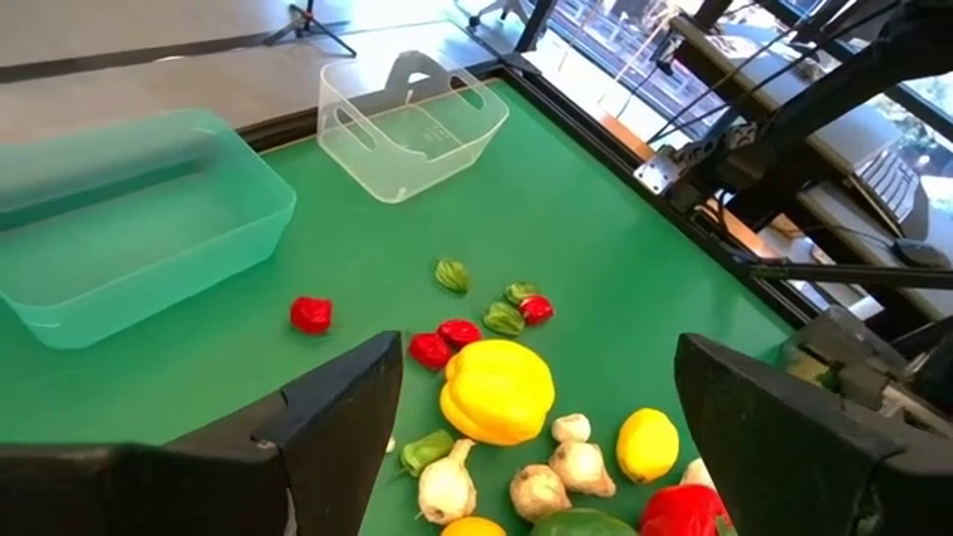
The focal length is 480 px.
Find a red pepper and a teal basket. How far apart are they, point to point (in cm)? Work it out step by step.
Red pepper: at (313, 310), depth ≈ 37.8 cm
Teal basket: at (146, 206), depth ≈ 39.0 cm
Offset across the image ≈ 16.4 cm
Depth offset = 39.0 - 37.8 = 1.2 cm
Straight-line distance = √(offset across the image² + depth offset²) = √(16.4² + 1.2²) = 16.4 cm
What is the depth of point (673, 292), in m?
0.637
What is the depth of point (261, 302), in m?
0.388
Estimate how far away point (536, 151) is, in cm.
70.4
